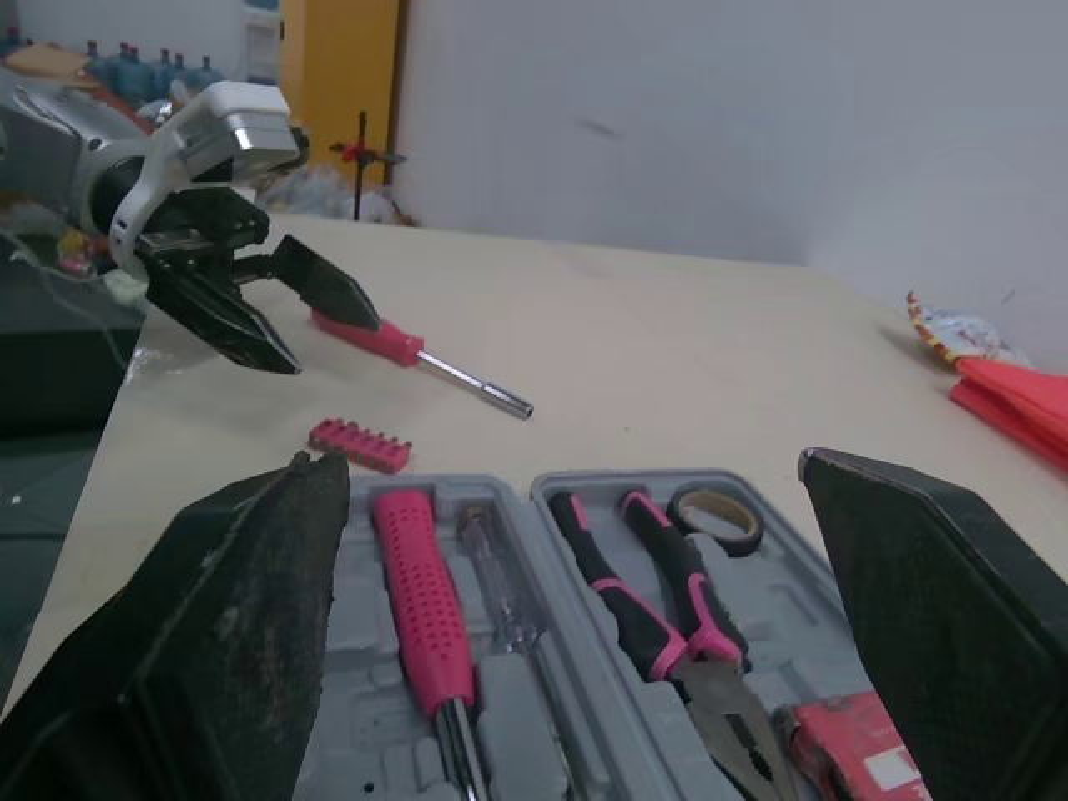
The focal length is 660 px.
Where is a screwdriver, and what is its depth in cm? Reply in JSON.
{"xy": [436, 649], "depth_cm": 20.3}
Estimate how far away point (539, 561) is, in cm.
24.6
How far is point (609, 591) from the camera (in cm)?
24.2
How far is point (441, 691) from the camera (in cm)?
19.3
